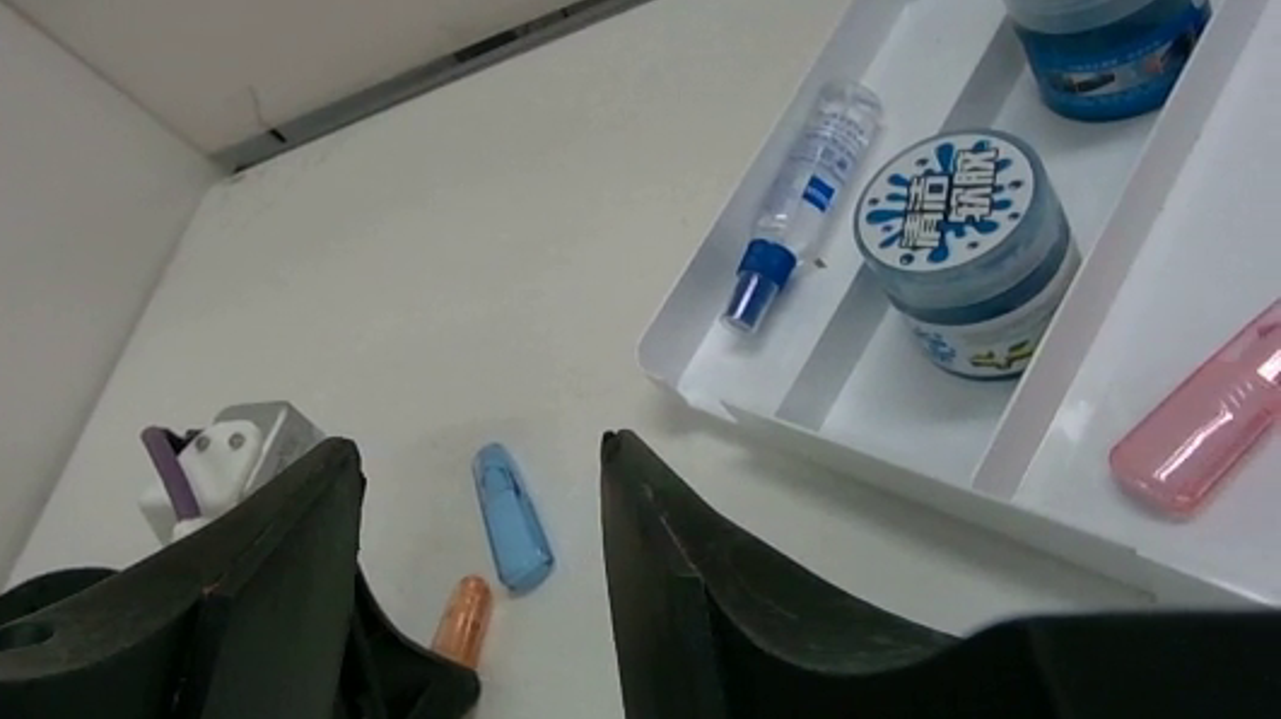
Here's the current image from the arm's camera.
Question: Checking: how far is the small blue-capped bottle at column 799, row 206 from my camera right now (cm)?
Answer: 42.4 centimeters

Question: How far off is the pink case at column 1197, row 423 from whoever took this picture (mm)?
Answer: 291 millimeters

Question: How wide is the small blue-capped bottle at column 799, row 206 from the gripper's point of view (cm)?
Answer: 3.1 centimeters

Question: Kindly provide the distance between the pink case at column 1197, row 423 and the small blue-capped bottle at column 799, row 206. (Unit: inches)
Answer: 7.0 inches

